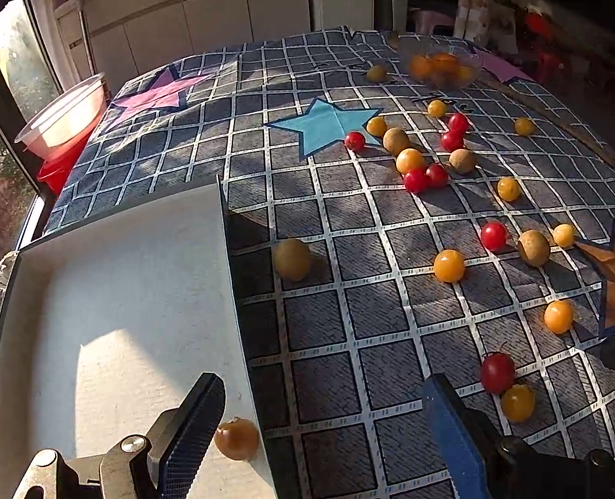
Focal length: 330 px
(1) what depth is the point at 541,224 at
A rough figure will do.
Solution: 23 cm.
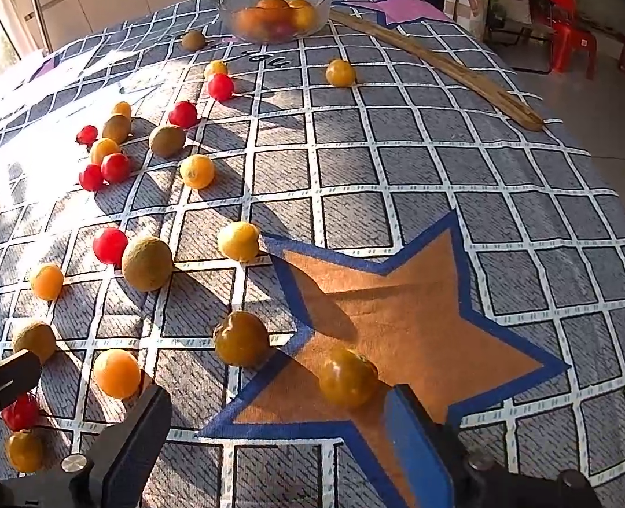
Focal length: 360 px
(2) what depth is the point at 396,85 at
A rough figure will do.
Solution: 27 cm.
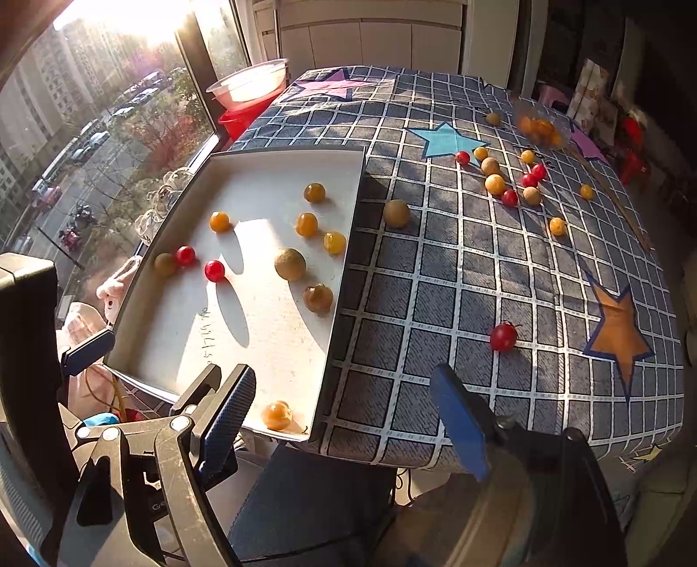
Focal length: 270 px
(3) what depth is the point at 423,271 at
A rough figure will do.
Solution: 22 cm.
